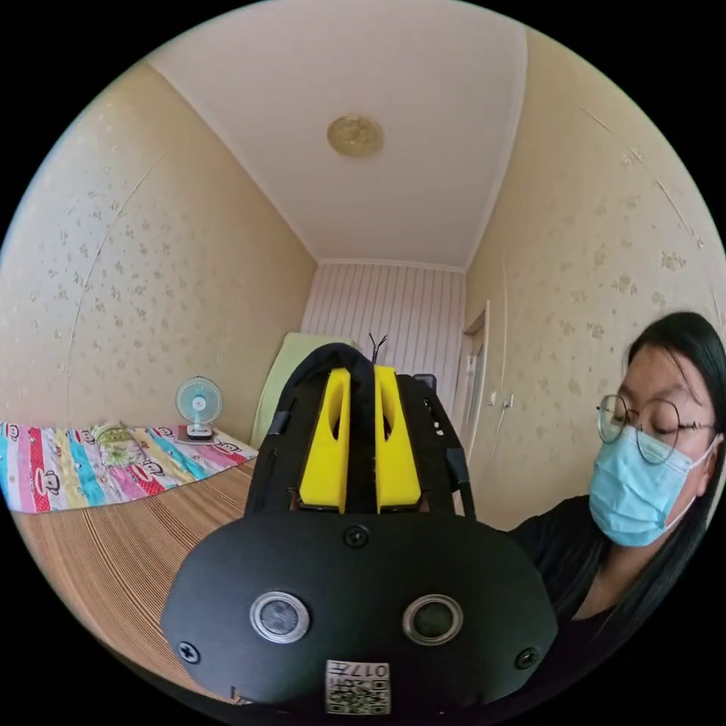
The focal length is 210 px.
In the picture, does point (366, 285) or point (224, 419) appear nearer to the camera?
point (224, 419)

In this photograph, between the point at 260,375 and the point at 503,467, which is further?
the point at 260,375

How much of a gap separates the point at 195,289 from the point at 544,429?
8.008ft

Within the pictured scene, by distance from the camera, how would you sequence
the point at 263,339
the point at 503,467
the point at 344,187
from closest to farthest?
1. the point at 503,467
2. the point at 344,187
3. the point at 263,339

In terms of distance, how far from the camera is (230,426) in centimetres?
192.1

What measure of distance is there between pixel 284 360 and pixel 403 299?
165.3cm

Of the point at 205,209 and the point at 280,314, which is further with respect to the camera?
the point at 280,314

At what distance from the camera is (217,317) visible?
5.273 feet

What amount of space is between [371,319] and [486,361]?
150.6 centimetres

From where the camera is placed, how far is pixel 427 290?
2579 mm

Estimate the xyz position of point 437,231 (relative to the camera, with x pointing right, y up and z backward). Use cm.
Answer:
(79.1, 154.0, -198.9)

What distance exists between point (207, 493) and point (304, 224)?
2.694 metres

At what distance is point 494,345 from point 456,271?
5.041 ft

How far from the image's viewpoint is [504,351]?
132.4 cm

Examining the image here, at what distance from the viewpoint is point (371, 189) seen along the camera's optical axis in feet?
5.164

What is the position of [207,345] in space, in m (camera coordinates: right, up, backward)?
(-1.387, 0.217, -1.566)

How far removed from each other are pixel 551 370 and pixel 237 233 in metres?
2.543

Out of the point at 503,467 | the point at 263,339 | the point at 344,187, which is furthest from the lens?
the point at 263,339

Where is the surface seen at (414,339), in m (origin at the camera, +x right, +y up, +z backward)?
(0.585, 0.375, -2.542)

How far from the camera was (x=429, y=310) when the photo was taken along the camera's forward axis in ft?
8.365

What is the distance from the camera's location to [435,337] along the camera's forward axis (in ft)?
8.225

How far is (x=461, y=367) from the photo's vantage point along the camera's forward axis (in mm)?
2402

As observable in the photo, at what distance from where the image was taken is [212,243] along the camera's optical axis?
1337mm
